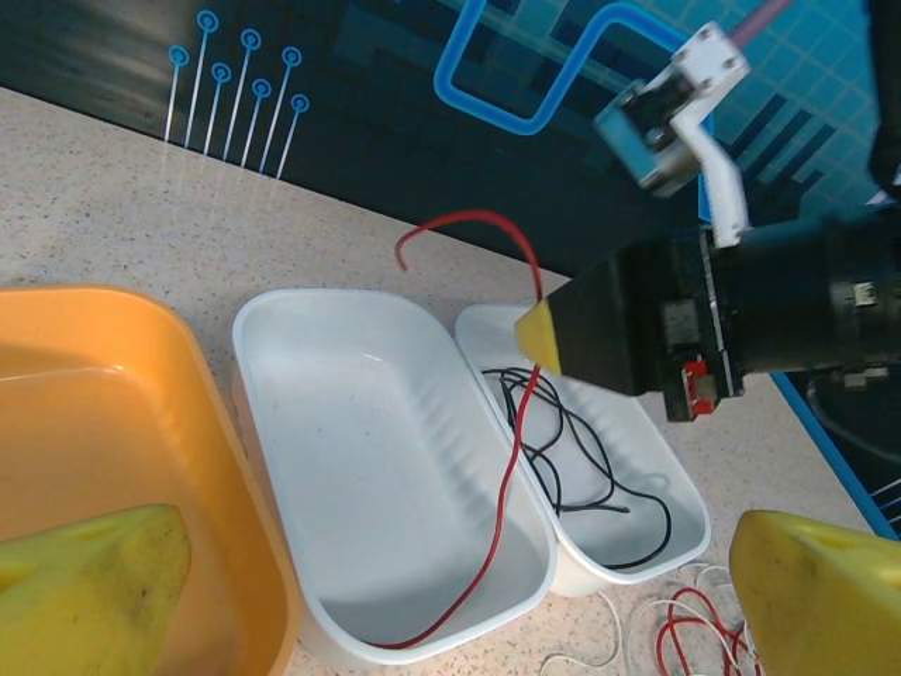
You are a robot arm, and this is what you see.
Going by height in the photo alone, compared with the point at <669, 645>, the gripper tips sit higher.
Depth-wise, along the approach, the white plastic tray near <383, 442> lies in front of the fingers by 25.9 centimetres.
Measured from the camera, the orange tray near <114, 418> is 32.7 centimetres away.
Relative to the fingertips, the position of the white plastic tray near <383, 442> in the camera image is higher.
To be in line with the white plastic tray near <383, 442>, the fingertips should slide 5.6 centimetres to the left.
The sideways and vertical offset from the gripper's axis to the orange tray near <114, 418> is 20.7 centimetres to the left and 12.0 centimetres down.
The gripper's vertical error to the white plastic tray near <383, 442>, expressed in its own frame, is 18.2 centimetres down.
